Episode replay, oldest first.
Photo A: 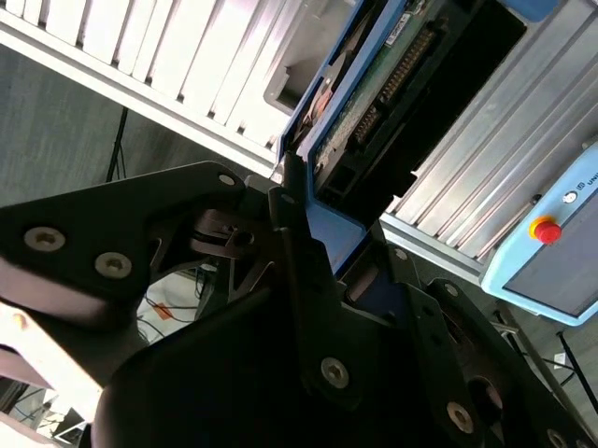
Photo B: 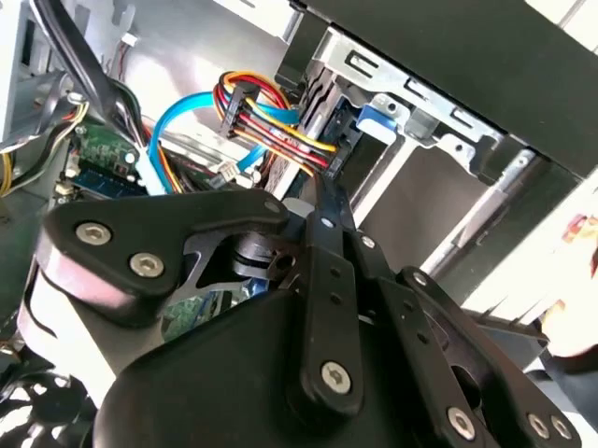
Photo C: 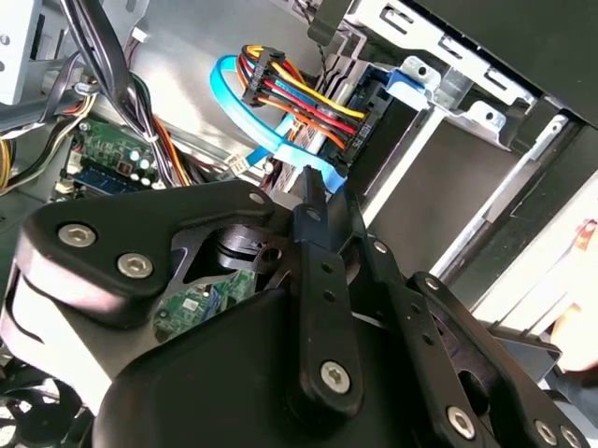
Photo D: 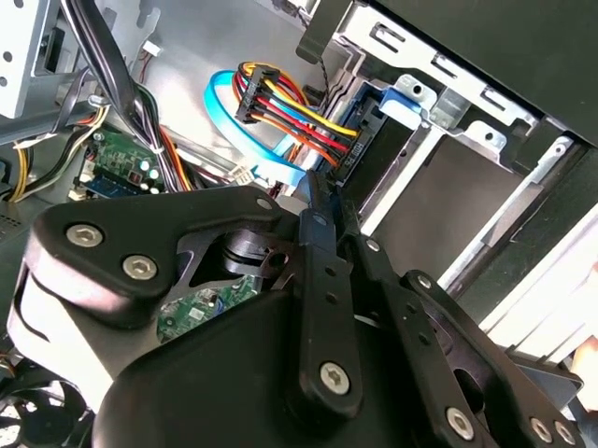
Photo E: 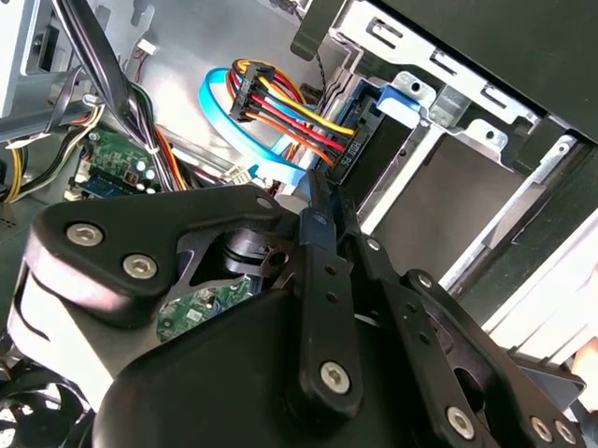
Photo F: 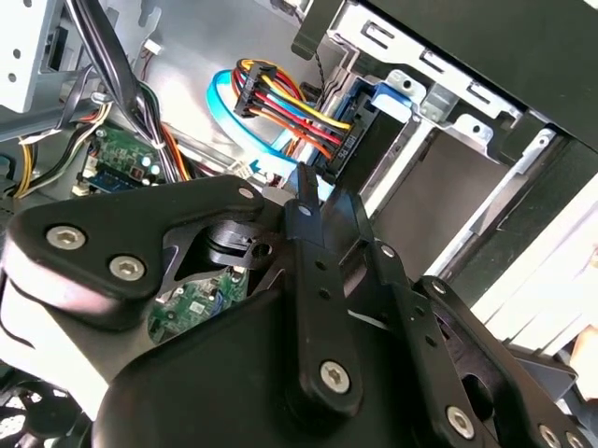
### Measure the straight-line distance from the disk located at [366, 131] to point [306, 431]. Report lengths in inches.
approximately 5.1 inches

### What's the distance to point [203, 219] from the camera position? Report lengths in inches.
approximately 3.7 inches

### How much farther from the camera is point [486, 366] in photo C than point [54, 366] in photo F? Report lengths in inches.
1.0 inches

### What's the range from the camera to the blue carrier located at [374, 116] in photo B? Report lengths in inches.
approximately 6.0 inches

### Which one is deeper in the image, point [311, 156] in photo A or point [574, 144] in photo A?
point [574, 144] in photo A

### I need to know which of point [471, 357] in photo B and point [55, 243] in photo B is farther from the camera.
point [471, 357] in photo B

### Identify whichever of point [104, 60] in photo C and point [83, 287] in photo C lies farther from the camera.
point [104, 60] in photo C

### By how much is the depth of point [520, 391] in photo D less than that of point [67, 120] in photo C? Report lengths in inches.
7.4 inches

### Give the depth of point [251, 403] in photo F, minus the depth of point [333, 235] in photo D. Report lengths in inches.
-2.2 inches

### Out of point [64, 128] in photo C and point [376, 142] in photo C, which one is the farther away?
point [64, 128] in photo C

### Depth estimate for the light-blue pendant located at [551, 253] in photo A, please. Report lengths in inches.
approximately 20.3 inches

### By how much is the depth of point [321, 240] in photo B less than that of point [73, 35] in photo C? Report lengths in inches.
2.7 inches

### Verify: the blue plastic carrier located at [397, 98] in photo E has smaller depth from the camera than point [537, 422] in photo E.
nope

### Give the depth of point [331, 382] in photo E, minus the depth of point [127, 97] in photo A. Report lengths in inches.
-14.6 inches

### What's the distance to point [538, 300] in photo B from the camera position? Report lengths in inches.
approximately 16.4 inches

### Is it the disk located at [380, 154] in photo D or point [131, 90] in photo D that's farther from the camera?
point [131, 90] in photo D

